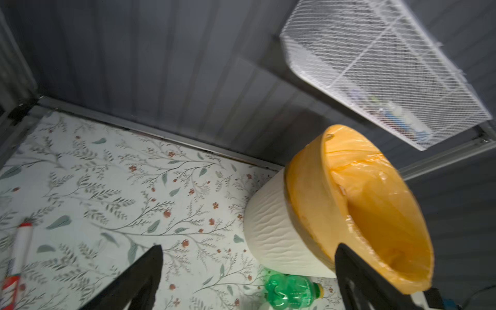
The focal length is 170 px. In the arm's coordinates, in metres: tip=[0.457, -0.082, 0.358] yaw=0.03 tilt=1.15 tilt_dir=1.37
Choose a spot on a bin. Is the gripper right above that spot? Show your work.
Bin: pixel (268, 236)
Spot straight below the gripper: (165, 281)
Gap right in the image: about 0.174 m
Gap up in the image: about 0.072 m
Image right, in the arm's axes = (cos(yaw), sin(yaw)) = (cos(0.03), sin(0.03)) = (1.000, 0.030)
Image up, in the arm's axes = (-sin(yaw), cos(yaw)) = (-0.030, 1.000)
Move = gap right * image right + gap up * image up = 0.174 * (1.000, 0.030) + 0.072 * (-0.030, 1.000) = (0.172, 0.077) m
New position = tip + move = (0.457, -0.082) + (0.172, 0.077) = (0.629, -0.005) m
Length of the move = sqrt(0.172^2 + 0.077^2) = 0.188 m
Lined up (within 0.02 m)? 0.188 >= 0.02, so no
